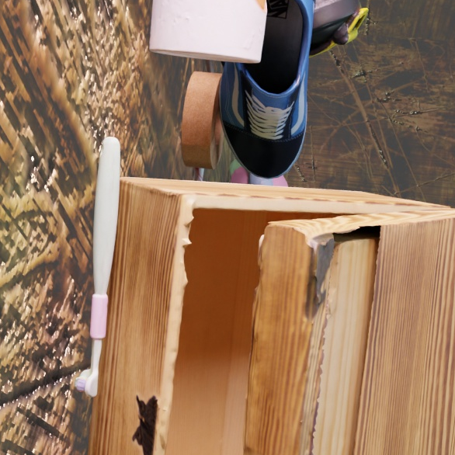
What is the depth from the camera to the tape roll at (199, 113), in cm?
69.8
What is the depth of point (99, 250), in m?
0.417
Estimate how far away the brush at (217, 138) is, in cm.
76.4
